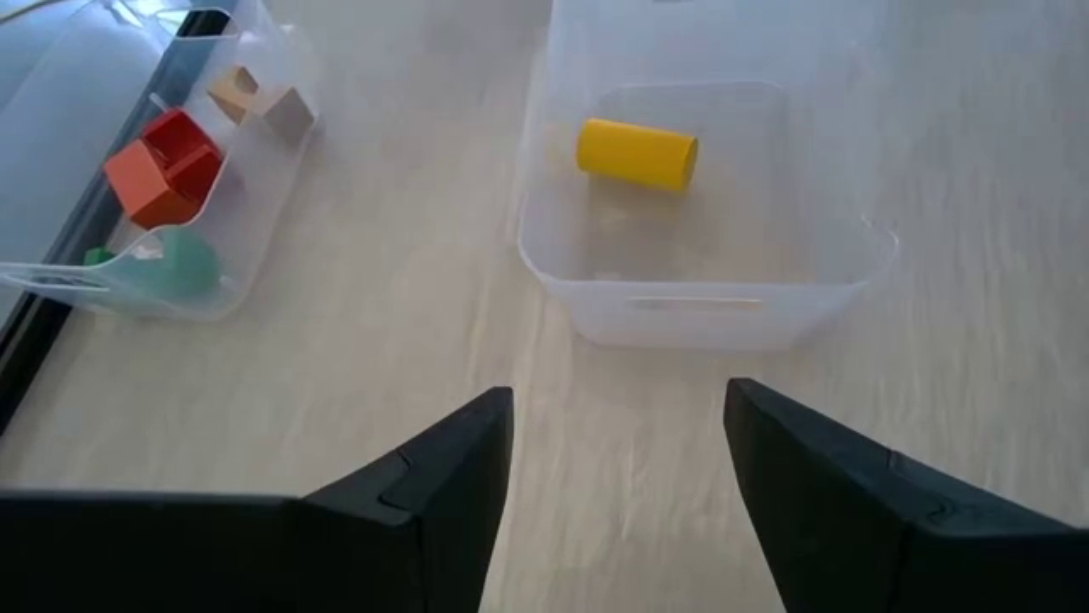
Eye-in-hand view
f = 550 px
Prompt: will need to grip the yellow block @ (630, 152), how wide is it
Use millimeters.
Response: About 27 millimeters, judging by the image.

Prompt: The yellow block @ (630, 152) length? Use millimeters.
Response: My estimate is 62 millimeters.

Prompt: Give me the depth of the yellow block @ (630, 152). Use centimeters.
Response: I'd say 29.2 centimeters.

